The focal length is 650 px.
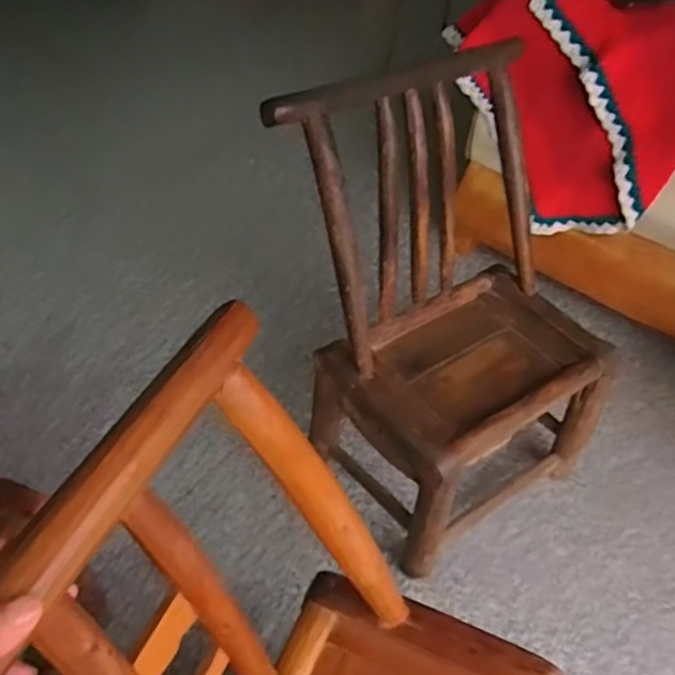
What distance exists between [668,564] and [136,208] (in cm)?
135.7

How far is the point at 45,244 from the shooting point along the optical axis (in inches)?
54.72

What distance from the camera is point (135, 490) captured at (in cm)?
38.2

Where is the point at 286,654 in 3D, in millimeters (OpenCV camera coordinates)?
(-48, 299, 616)

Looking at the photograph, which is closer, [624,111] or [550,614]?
[550,614]

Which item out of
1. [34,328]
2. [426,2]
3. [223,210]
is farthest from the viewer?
[426,2]

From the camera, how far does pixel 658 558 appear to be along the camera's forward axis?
39.51 inches

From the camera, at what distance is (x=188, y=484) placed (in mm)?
1049

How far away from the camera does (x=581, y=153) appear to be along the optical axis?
115.5 centimetres

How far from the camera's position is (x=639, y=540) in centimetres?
102.2

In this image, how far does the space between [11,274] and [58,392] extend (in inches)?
12.79

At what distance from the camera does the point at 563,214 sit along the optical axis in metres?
1.234

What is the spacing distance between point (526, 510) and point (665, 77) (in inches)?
28.03

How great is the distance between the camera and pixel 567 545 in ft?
3.312

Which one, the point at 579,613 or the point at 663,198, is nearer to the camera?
the point at 579,613

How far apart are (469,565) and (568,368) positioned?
0.332 m

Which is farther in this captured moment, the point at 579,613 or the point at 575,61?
the point at 575,61

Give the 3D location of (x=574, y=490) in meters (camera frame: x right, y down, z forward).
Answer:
(0.388, 0.250, 1.066)

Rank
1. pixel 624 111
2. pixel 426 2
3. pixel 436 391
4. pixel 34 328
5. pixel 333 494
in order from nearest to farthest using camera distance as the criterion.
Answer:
pixel 333 494 < pixel 436 391 < pixel 624 111 < pixel 34 328 < pixel 426 2

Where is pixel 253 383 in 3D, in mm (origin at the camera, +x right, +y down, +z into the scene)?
(-60, 33, 466)

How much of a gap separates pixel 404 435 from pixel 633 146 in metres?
0.655

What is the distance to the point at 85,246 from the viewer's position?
140.1 centimetres

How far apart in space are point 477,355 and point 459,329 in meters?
0.049
